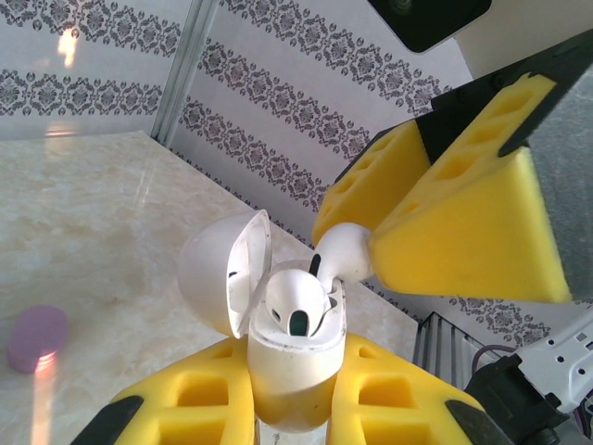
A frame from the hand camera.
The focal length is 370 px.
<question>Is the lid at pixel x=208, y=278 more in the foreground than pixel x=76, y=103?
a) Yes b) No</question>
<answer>a</answer>
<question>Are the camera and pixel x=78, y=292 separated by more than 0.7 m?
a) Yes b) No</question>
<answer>b</answer>
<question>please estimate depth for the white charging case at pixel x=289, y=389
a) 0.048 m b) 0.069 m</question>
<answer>b</answer>
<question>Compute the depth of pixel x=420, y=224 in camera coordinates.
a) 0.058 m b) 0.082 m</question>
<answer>b</answer>
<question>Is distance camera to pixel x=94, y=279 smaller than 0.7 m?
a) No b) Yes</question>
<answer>b</answer>
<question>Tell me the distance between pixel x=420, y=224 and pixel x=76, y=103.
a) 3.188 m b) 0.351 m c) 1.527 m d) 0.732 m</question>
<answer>d</answer>
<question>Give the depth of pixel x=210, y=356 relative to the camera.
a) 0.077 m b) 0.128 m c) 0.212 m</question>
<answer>a</answer>
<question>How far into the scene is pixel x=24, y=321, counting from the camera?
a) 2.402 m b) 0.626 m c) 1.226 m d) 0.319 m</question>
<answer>d</answer>
